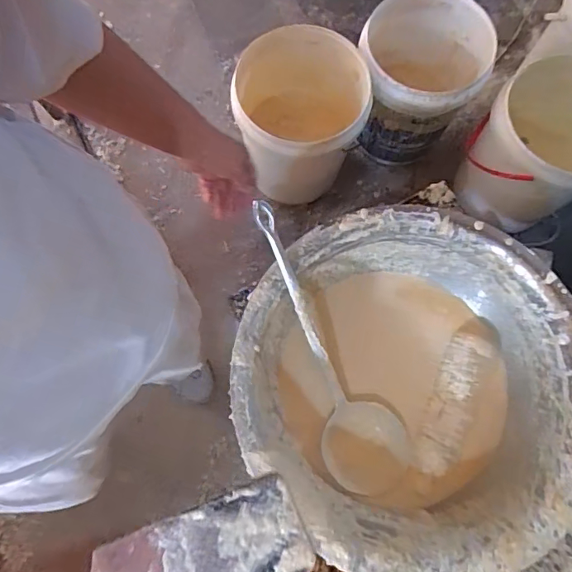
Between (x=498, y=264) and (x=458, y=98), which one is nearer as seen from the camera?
(x=498, y=264)

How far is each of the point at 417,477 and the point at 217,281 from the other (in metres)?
0.84

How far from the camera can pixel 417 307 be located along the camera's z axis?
758mm

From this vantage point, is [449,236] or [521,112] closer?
[449,236]

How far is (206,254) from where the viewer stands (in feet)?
4.50

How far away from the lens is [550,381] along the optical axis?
2.135ft

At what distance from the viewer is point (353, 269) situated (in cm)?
73.0

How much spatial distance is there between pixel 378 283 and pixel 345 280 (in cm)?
5.0

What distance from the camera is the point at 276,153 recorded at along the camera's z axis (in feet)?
3.42

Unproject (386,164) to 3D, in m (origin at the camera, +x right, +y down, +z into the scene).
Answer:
(0.297, -0.362, 1.420)

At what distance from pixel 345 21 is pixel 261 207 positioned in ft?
3.99

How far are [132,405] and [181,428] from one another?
5.56 inches

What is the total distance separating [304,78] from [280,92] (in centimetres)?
7.9

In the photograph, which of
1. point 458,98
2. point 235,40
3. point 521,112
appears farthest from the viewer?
point 235,40

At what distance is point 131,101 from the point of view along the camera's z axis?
0.47 metres

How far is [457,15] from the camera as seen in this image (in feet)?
3.94

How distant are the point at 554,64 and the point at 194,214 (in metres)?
0.98

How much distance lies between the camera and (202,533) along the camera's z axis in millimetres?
523

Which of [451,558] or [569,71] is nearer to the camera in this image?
[451,558]

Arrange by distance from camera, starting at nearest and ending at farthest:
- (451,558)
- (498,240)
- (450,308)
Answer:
(451,558) < (498,240) < (450,308)

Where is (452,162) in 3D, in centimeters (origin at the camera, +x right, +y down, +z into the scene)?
(47.9, -35.7, 138.7)

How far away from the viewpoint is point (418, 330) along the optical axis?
2.526ft

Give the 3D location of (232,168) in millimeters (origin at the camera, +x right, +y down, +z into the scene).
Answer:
(-67, -148, 592)
